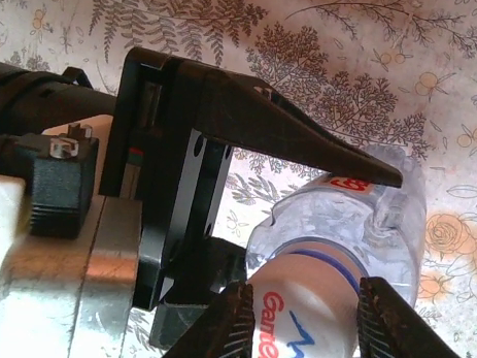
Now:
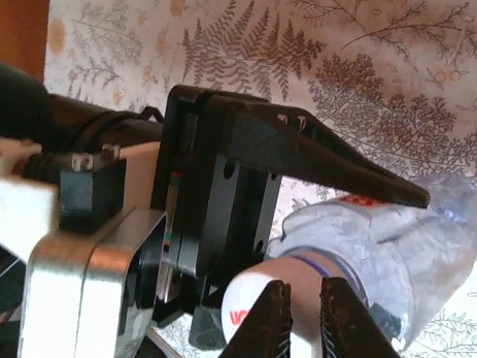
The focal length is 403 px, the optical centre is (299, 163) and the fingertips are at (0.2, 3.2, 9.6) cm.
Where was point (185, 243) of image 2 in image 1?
[149, 230]
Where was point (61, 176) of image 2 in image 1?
[35, 167]
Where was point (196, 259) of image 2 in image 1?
[162, 247]
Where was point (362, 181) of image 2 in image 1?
[346, 161]
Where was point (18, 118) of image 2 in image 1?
out of view
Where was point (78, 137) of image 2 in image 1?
out of view
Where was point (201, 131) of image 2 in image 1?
[169, 103]
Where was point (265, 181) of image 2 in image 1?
[221, 157]
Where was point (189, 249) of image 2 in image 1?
[152, 236]
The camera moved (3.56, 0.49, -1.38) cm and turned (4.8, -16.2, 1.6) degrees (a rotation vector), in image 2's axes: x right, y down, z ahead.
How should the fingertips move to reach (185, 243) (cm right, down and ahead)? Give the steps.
Same point in image 1: (149, 230)
Lens distortion: small
With the camera's turn undone = (149, 230) rotated by (-4.8, 16.2, -1.6) degrees = (270, 263)
Shift in x = 270 - 185 = 85 px
Pixels from centre = 270 - 299 = -29 px
Depth = (focal length × move right - pixels from centre × move ahead) / shift = (403 × 3.56 - (-29) × (-1.38)) / 85 = (1434.68 - 40.02) / 85 = 1394.66 / 85 = 16.4 cm
Right of the camera = (x - centre x) × depth / focal length = (185 - 299) × 16.4 / 403 = -4.6 cm
Down from the camera = (y - centre y) × depth / focal length = (243 - 163) × 16.4 / 403 = 3.3 cm
Offset = (right, down, depth) - fingertips = (-4.6, 3.3, 16.4) - (0.2, 3.2, 9.6) = (-4.8, 0.1, 6.8) cm
Would the fingertips close on that exact spot? no
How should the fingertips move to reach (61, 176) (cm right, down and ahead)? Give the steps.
Same point in image 1: (35, 167)
Lens distortion: small
With the camera's turn undone = (35, 167) rotated by (-4.8, 16.2, -1.6) degrees = (175, 203)
Shift in x = 175 - 61 = 114 px
Pixels from centre = 175 - 299 = -124 px
Depth = (focal length × move right - pixels from centre × move ahead) / shift = (403 × 3.56 - (-124) × (-1.38)) / 114 = (1434.68 - 171.12) / 114 = 1263.56 / 114 = 11.1 cm
Right of the camera = (x - centre x) × depth / focal length = (61 - 299) × 11.1 / 403 = -6.6 cm
Down from the camera = (y - centre y) × depth / focal length = (176 - 163) × 11.1 / 403 = 0.4 cm
Offset = (right, down, depth) - fingertips = (-6.6, 0.4, 11.1) - (0.2, 3.2, 9.6) = (-6.8, -2.8, 1.5) cm
Would the fingertips close on that exact spot? no
